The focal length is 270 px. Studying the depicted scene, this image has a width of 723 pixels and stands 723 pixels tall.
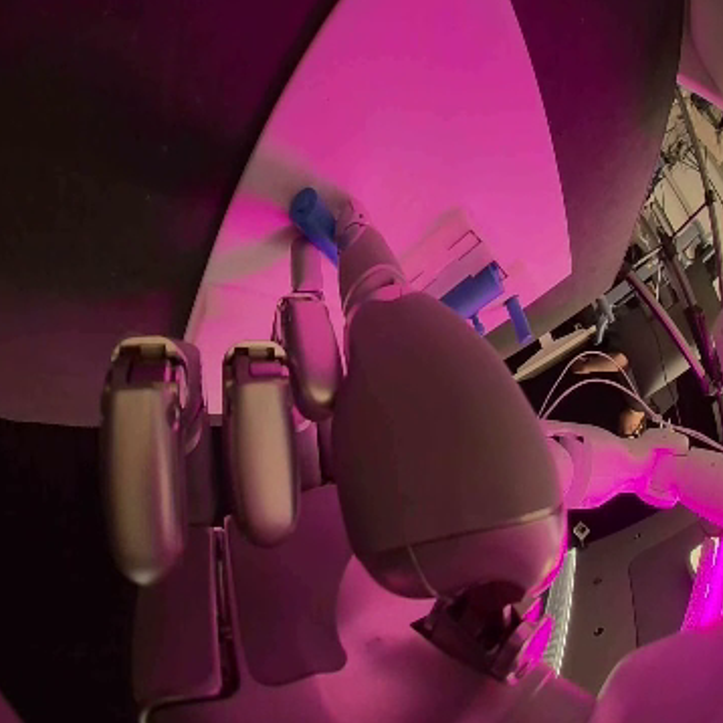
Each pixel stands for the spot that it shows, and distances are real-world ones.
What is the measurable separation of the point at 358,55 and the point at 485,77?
0.054 meters

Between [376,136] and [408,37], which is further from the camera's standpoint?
[376,136]

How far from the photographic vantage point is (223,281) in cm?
13.2

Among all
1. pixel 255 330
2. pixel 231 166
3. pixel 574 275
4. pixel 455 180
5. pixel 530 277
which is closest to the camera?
pixel 231 166

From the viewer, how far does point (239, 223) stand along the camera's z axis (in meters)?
0.105

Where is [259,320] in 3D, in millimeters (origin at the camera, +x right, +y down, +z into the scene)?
(-68, -21, 173)

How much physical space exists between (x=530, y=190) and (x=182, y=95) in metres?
0.188

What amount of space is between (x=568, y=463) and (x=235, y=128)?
0.450 metres

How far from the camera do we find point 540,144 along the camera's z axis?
110mm

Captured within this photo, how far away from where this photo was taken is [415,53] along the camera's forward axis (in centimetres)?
6.6

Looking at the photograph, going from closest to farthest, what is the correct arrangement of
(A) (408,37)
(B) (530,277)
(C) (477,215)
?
(A) (408,37) < (C) (477,215) < (B) (530,277)

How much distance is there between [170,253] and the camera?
10.7 cm

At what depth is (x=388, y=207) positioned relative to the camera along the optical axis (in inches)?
4.88

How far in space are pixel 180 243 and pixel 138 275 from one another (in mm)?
33

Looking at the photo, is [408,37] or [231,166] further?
[231,166]

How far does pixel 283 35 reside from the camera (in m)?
0.055

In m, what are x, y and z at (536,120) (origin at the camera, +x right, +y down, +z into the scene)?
(0.089, -0.094, 0.097)

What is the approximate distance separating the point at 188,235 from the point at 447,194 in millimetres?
129

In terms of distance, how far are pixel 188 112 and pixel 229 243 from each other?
0.177ft

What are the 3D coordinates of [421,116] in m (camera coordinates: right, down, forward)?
(0.024, -0.077, 0.087)

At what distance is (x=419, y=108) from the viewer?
8.4 centimetres

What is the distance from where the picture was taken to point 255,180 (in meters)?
0.091

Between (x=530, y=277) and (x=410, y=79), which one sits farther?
(x=530, y=277)
